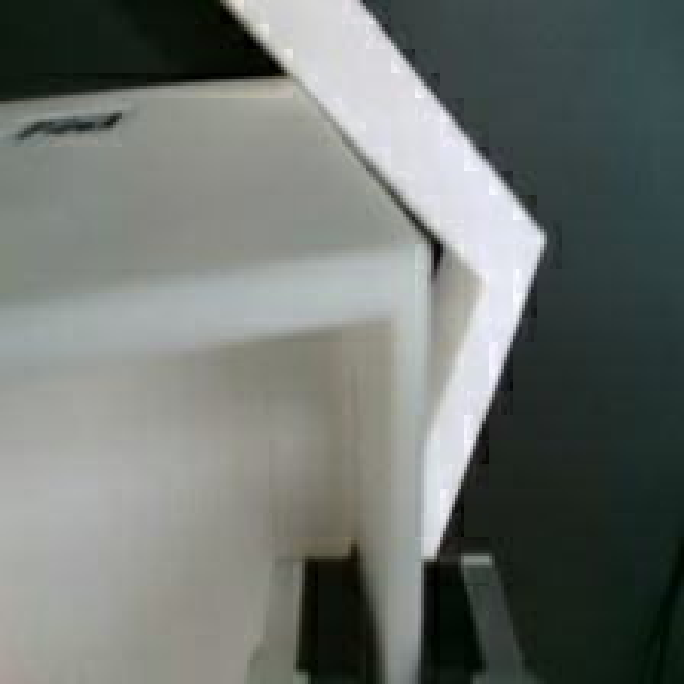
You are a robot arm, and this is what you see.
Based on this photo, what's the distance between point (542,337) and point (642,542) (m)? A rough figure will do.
Looks like 0.12 meters.
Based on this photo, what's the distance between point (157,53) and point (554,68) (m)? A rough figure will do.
Looks like 0.15 meters.
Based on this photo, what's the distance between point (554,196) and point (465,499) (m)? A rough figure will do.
Looks like 0.09 meters.
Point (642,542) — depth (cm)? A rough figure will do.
Point (642,542) sits about 28 centimeters away.
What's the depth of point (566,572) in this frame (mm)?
Roughly 264 millimeters.
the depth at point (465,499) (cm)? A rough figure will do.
About 23 centimeters.
